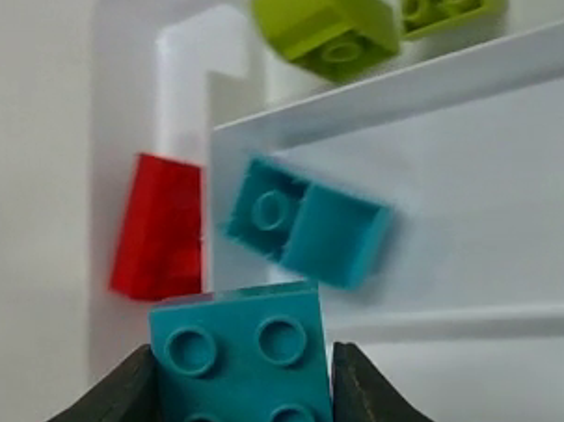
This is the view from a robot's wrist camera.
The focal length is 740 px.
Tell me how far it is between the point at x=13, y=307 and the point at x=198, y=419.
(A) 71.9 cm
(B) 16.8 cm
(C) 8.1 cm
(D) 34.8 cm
D
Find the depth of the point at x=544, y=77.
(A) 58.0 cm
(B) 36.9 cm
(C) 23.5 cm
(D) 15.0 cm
C
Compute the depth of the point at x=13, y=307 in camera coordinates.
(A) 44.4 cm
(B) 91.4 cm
A
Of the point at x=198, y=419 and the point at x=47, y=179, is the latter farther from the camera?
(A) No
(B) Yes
B
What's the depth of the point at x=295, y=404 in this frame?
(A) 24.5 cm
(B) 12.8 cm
B
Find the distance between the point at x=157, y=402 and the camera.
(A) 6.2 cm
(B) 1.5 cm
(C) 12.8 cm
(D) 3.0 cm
C
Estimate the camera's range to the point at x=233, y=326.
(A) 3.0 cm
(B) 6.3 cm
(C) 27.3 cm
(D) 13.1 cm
D
